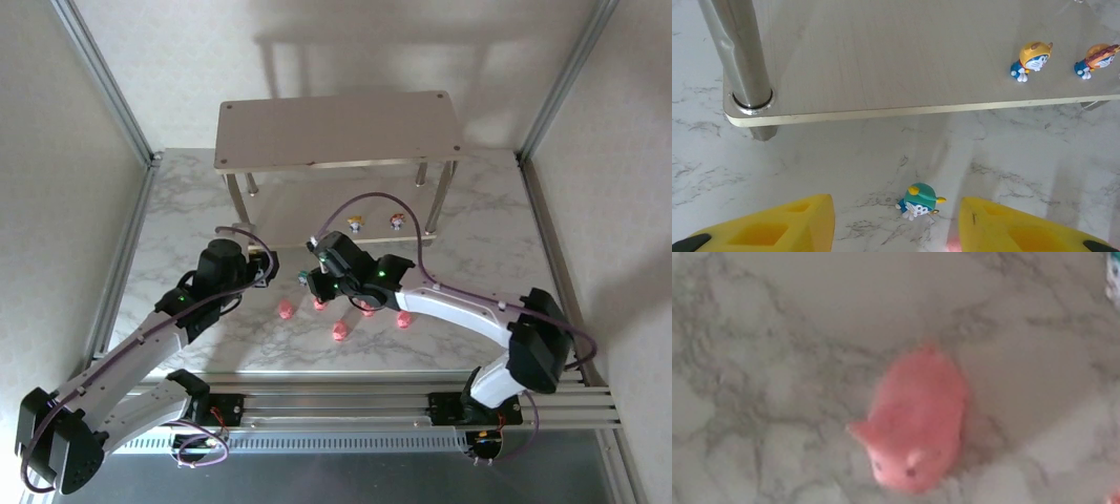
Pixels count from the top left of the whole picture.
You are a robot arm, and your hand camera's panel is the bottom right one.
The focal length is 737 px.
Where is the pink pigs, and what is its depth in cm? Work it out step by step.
Position in the image: (911, 418)
Edges: (878, 482), (956, 364)
Apparent span = sqrt((956 - 878)**2 + (482 - 364)**2) = 141 px
True span ~ 4.7 cm
Distance = focal length * true span / apparent span = 737 * 4.7 / 141 = 24.6 cm
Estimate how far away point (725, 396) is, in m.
0.286
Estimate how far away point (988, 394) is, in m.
0.258
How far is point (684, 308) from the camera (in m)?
0.301
